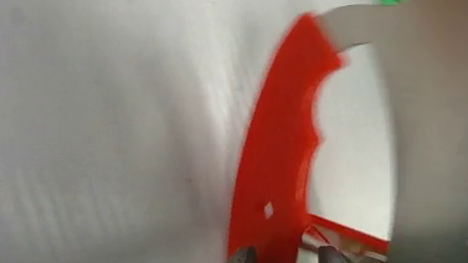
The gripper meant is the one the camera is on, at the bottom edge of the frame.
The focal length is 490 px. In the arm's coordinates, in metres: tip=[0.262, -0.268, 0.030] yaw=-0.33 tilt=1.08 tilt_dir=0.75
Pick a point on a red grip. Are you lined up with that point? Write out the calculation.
Red grip: pixel (270, 218)
Going straight down, the gripper lands at: (285, 256)
Gap right in the image ≈ -0.006 m
Gap up in the image ≈ 0.012 m
Image right, in the arm's axes = (cos(yaw), sin(yaw)) = (cos(-0.33), sin(-0.33)) = (0.946, -0.324)
Image up, in the arm's axes = (-sin(yaw), cos(yaw)) = (0.324, 0.946)
Move = gap right · image right + gap up · image up = -0.006 · (0.946, -0.324) + 0.012 · (0.324, 0.946) = (-0.002, 0.013) m
Goal = tip + move = (0.262, -0.268) + (-0.002, 0.013) = (0.260, -0.255) m
Length of the move = √((-0.002)² + 0.013²) = 0.013 m
Lined up (within 0.02 m)? 0.013 < 0.02, so yes
